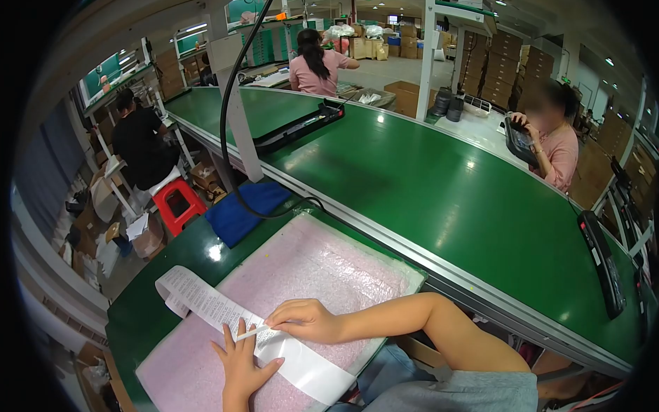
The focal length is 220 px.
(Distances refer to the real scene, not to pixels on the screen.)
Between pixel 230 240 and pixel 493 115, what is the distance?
1633mm

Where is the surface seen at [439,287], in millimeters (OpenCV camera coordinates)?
(249, 189, 426)

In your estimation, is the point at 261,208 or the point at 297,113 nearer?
the point at 261,208

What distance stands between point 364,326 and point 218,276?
0.35 metres

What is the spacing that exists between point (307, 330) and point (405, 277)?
23.1cm

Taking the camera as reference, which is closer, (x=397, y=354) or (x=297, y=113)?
(x=397, y=354)

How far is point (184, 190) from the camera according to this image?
5.057ft

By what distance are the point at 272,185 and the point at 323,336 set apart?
46.5 cm

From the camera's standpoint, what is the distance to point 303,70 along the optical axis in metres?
1.40

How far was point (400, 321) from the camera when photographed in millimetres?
311

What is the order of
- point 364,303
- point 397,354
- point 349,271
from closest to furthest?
point 364,303
point 349,271
point 397,354

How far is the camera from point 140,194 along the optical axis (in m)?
1.99

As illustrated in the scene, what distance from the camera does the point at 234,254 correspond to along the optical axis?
0.49 metres

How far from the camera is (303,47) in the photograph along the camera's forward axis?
1298 mm

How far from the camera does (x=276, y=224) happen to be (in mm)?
540

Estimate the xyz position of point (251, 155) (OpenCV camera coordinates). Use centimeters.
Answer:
(-23.9, -15.3, 61.8)

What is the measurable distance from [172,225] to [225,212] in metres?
1.41

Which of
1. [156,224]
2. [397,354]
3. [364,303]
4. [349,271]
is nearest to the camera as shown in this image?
[364,303]

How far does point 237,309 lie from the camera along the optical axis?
1.270 ft

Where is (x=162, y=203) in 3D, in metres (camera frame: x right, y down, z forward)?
(-1.372, -0.026, 1.381)

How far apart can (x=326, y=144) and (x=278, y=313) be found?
699 mm

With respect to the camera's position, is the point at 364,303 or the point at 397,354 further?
the point at 397,354

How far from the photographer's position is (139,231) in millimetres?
1284
